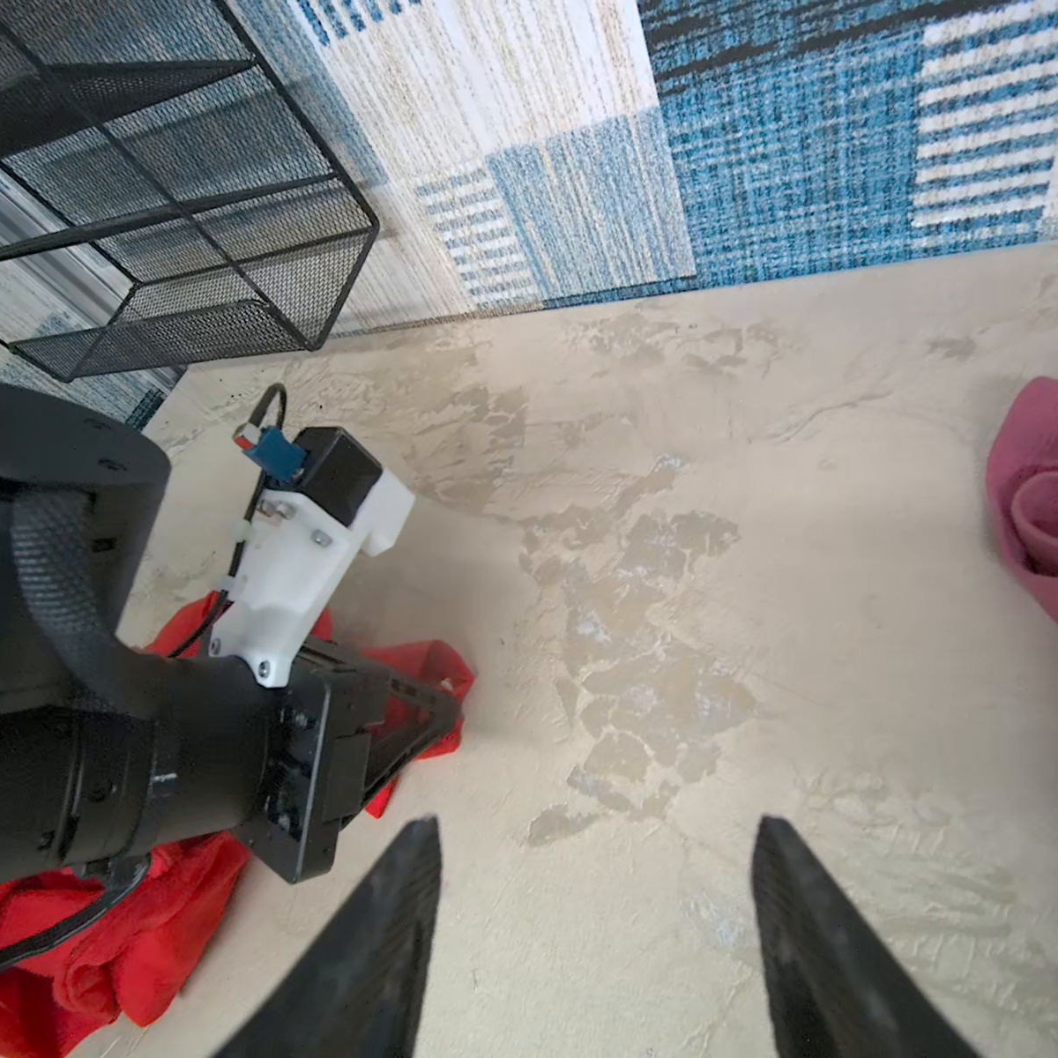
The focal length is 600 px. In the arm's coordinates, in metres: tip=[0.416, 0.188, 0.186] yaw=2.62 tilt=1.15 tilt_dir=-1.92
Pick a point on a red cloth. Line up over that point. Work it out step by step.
Red cloth: at (125, 964)
Spot straight below the gripper: (751, 944)
Gap right in the picture ≈ -0.257 m
Gap up in the picture ≈ -0.002 m
Picture right, in the arm's axes = (cos(yaw), sin(yaw)) = (cos(2.62), sin(2.62)) = (-0.867, 0.498)
Picture up, in the arm's axes = (-sin(yaw), cos(yaw)) = (-0.498, -0.867)
Move = gap right · picture right + gap up · picture up = -0.257 · (-0.867, 0.498) + (-0.002) · (-0.498, -0.867) = (0.224, -0.126) m
Target = tip + move = (0.416, 0.188) + (0.224, -0.126) = (0.640, 0.062) m
Distance to move = √(0.224² + (-0.126)²) = 0.257 m
Lined up to begin with (within 0.02 m)? 0.257 ≥ 0.02, so no
